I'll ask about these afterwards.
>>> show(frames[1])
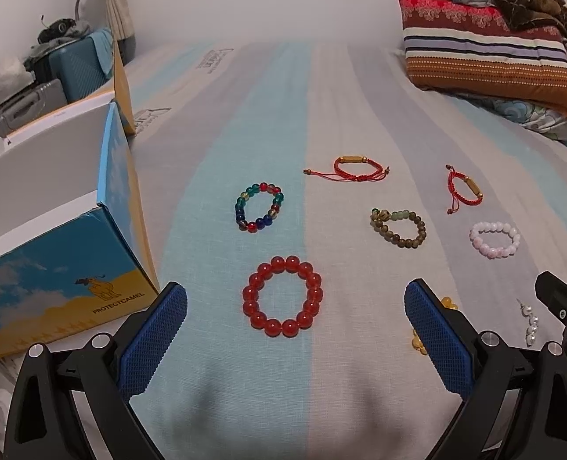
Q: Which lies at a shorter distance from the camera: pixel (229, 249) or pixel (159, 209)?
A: Pixel (229, 249) is nearer the lens.
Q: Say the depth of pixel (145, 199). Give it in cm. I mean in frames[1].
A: It's about 31.6cm away.
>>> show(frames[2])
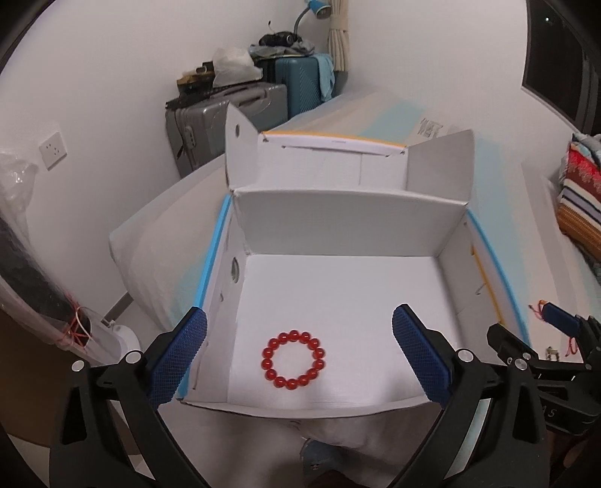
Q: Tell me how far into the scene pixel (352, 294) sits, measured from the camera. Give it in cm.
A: Around 31.2cm.
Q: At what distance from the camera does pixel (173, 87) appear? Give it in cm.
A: It's roughly 62.0cm from the lens.
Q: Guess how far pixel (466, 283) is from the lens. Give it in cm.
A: The camera is 26.8cm from pixel (466, 283).
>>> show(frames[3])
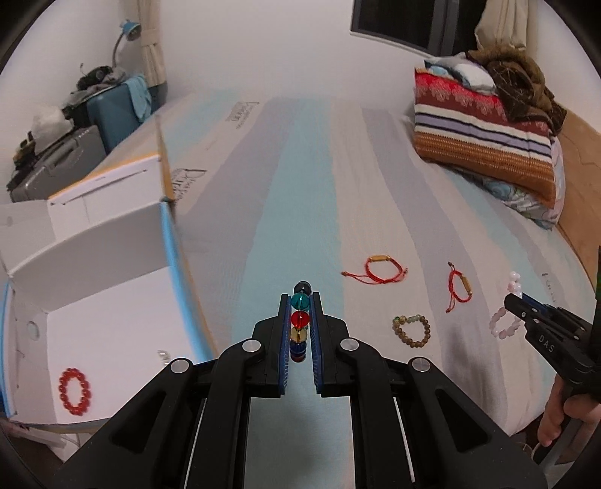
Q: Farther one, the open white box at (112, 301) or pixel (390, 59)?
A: Pixel (390, 59) is farther.
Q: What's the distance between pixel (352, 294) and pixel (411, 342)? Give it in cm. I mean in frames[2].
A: ~22.9cm
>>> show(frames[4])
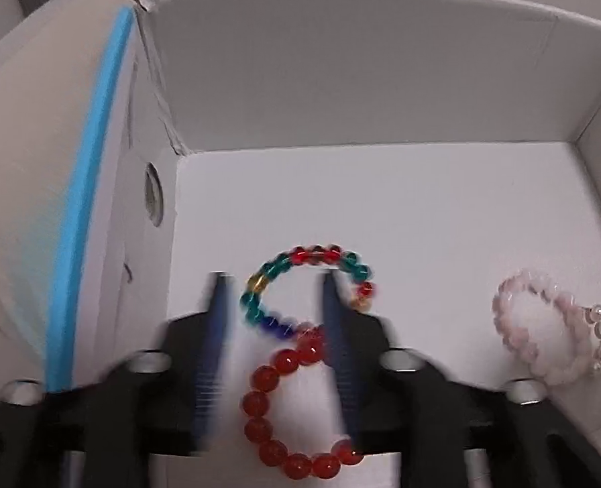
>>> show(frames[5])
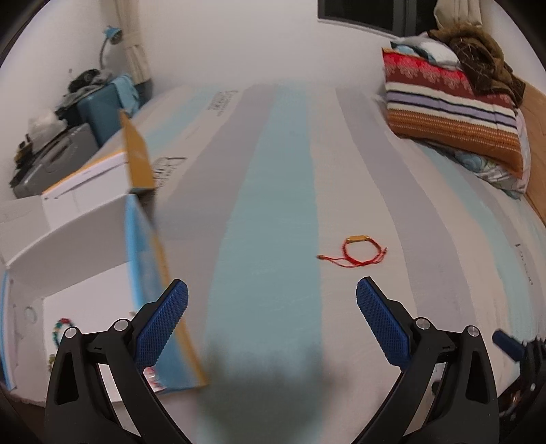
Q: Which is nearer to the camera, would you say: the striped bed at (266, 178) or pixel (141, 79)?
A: I'd say the striped bed at (266, 178).
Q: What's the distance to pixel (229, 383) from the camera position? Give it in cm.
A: Close to 18.8cm.
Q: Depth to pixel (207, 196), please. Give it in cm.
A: It's roughly 39.6cm from the lens.
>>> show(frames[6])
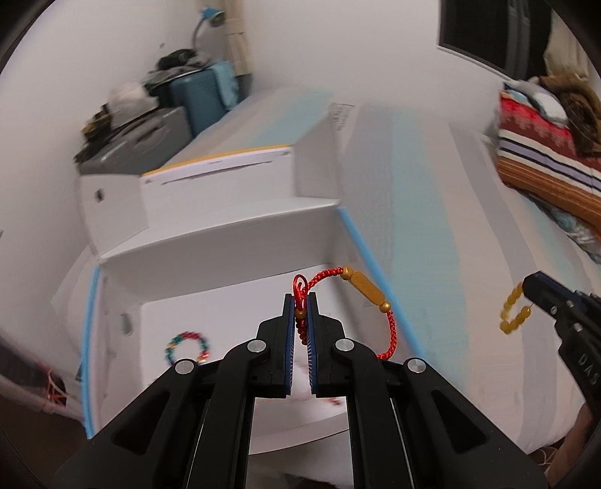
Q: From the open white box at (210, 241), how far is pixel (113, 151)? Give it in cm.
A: I'd say 58.4cm.
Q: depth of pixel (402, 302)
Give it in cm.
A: That's 32.1cm.
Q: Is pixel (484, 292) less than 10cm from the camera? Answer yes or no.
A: No
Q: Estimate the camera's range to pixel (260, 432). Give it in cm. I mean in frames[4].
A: Pixel (260, 432) sits about 18.7cm away.
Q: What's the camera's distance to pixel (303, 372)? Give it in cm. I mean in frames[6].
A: Estimated at 25.8cm.
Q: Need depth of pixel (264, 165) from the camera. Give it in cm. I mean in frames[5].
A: Maybe 47.4cm.
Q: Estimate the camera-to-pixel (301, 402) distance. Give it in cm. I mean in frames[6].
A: 23.4cm, roughly.
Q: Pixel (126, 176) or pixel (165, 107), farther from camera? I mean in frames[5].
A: The farther one is pixel (165, 107).
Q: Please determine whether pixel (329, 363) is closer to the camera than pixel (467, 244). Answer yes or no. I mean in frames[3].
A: Yes
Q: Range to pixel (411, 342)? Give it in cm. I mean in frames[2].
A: The depth is 8.5cm.
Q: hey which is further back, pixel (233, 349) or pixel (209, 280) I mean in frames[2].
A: That would be pixel (233, 349).
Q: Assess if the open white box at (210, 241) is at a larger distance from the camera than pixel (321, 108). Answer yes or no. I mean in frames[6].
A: No
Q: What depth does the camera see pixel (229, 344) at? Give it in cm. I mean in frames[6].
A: The camera is 28.1cm from pixel (229, 344).
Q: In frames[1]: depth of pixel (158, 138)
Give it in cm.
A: About 43.9cm.
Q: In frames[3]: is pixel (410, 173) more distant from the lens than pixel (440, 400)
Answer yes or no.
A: Yes
